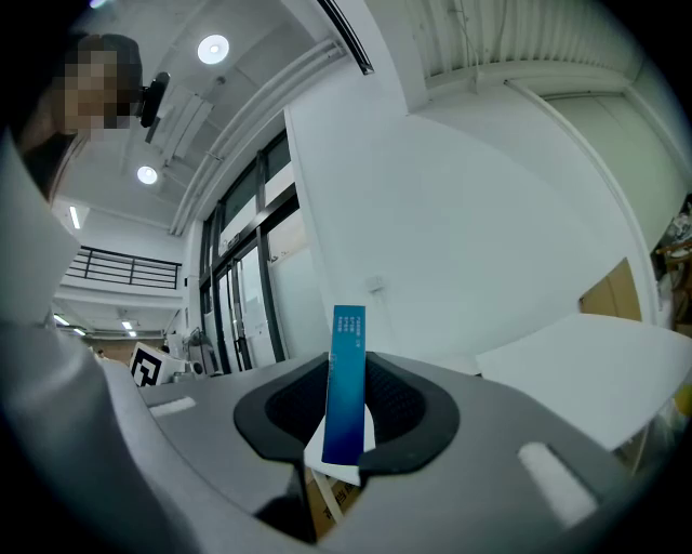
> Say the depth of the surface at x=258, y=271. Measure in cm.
198.4
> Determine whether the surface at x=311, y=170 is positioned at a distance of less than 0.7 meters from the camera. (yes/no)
no
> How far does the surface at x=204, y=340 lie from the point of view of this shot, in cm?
209.0
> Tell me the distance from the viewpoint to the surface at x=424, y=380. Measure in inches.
2.6
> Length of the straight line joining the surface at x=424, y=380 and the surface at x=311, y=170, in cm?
167.5
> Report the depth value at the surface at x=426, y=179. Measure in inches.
34.3
